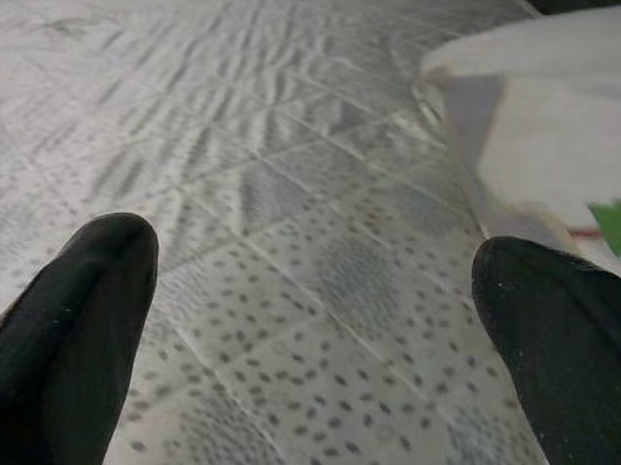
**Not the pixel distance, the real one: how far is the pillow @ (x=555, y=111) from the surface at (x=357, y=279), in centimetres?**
About 19.3 centimetres

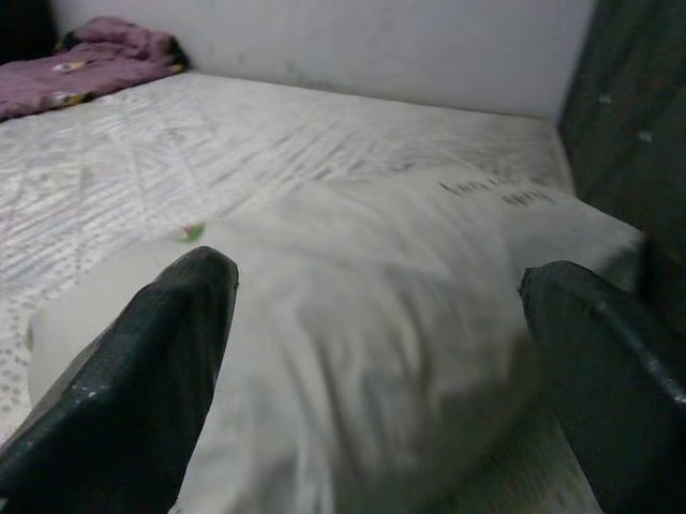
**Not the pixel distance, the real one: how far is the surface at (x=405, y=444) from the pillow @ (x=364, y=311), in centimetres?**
About 8.9 centimetres

